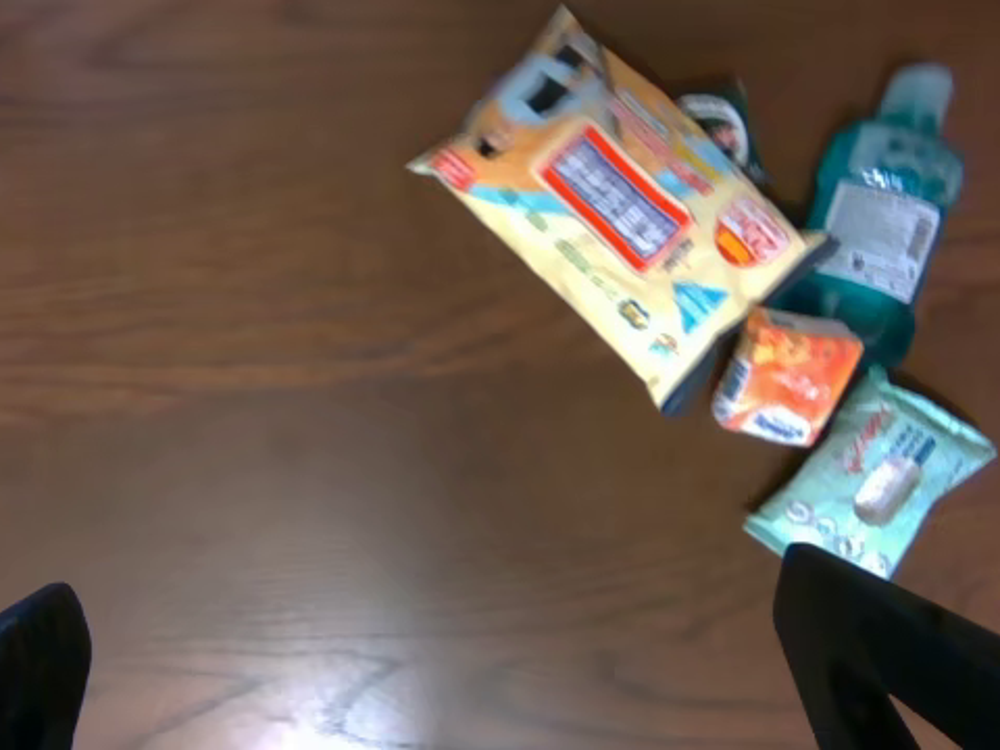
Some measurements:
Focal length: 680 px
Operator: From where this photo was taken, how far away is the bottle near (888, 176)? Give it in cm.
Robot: 38.6 cm.
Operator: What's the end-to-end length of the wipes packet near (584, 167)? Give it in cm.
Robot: 19.9 cm.
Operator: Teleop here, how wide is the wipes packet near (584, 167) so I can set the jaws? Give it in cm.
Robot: 12.1 cm.
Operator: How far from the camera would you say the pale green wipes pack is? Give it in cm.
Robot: 38.0 cm.
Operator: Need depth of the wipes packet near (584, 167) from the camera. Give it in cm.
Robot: 39.2 cm.
